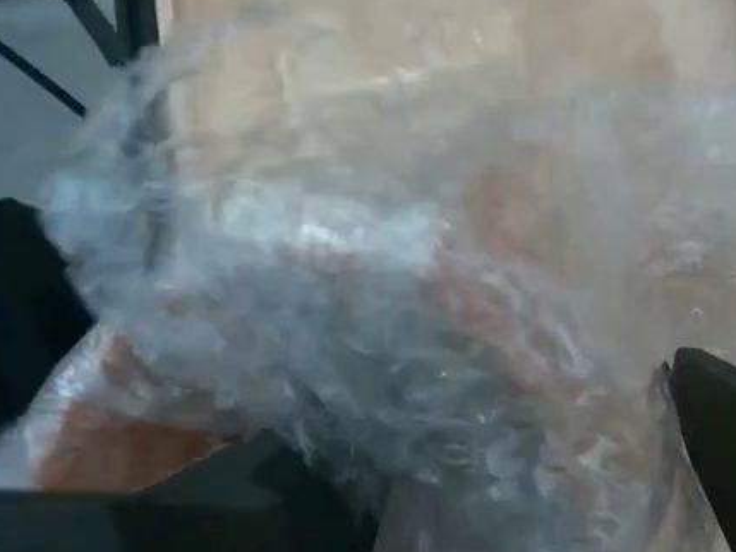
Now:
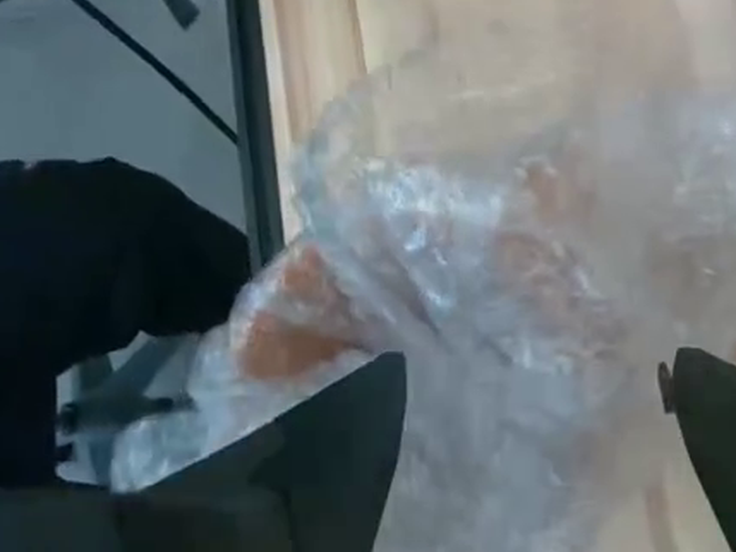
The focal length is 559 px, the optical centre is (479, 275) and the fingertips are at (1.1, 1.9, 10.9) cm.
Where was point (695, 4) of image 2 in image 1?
[667, 2]
